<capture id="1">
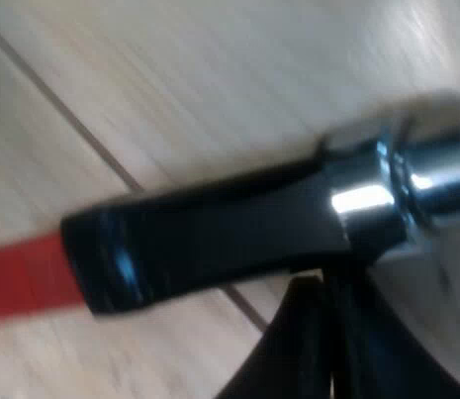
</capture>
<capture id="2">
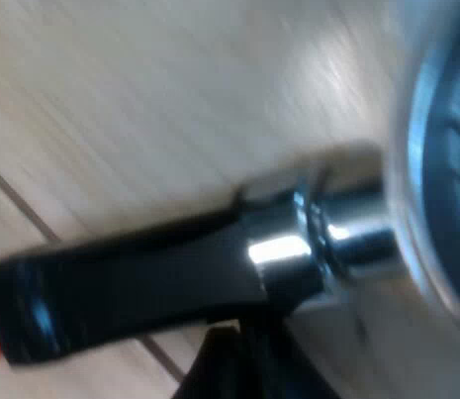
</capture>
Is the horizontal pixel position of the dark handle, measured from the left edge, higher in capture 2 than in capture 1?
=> No.
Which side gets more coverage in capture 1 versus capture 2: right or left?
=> Left.
